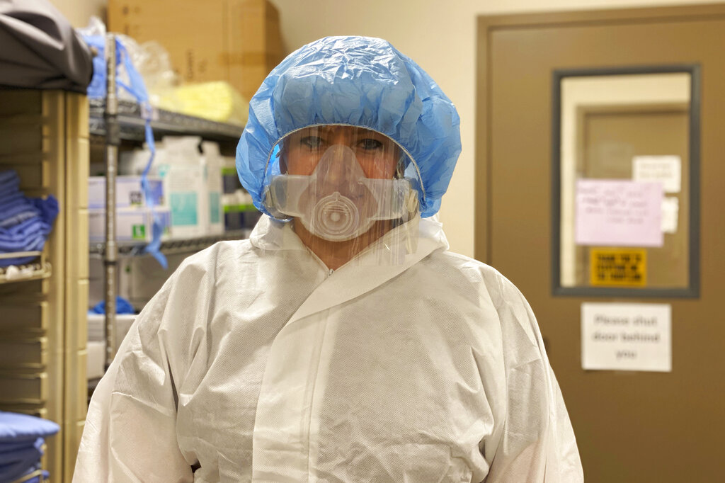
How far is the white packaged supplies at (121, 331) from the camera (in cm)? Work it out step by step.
Edges: (87, 317), (136, 317)
Physical span: about 13.5 cm
Span in the image = 136 - 87 = 49 px
Focal length: about 690 px
Depth = focal length * physical span / span in the image = 690 * 13.5 / 49 = 190.1 cm
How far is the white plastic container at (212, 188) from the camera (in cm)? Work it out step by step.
Edges: (210, 141), (217, 234)
Physical span: about 30.9 cm
Span in the image = sqrt((217 - 210)^2 + (234 - 141)^2) = 93 px
Depth = focal length * physical span / span in the image = 690 * 30.9 / 93 = 229.3 cm
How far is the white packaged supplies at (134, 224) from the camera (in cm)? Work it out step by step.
Edges: (88, 226), (170, 223)
Physical span: about 23.2 cm
Span in the image = sqrt((170 - 88)^2 + (226 - 223)^2) = 82 px
Depth = focal length * physical span / span in the image = 690 * 23.2 / 82 = 195.2 cm
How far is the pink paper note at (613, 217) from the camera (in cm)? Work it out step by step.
Edges: (574, 211), (662, 211)
Physical span: about 29.1 cm
Span in the image = 662 - 574 = 88 px
Depth = focal length * physical span / span in the image = 690 * 29.1 / 88 = 228.2 cm
